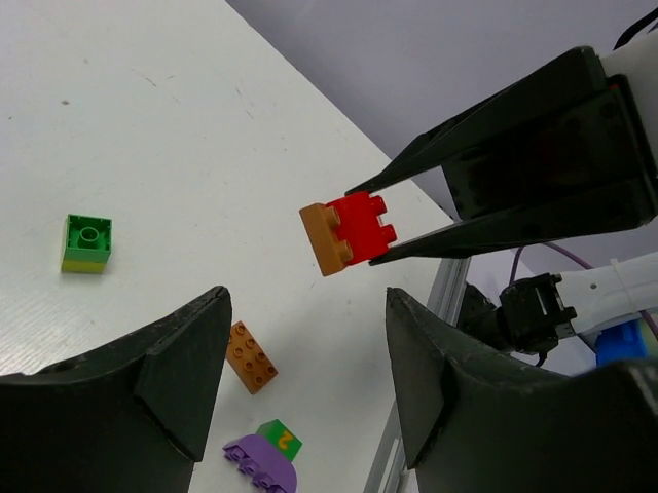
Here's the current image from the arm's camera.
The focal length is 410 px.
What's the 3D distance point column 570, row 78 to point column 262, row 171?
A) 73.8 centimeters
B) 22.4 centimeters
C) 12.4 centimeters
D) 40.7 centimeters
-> D) 40.7 centimeters
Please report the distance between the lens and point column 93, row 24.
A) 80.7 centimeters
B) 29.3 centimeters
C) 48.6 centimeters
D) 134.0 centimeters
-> C) 48.6 centimeters
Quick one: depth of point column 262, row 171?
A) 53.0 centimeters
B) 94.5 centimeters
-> A) 53.0 centimeters
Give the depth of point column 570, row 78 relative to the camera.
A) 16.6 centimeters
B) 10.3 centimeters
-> A) 16.6 centimeters
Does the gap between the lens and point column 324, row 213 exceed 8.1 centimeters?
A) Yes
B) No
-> A) Yes
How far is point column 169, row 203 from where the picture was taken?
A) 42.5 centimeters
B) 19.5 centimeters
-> A) 42.5 centimeters
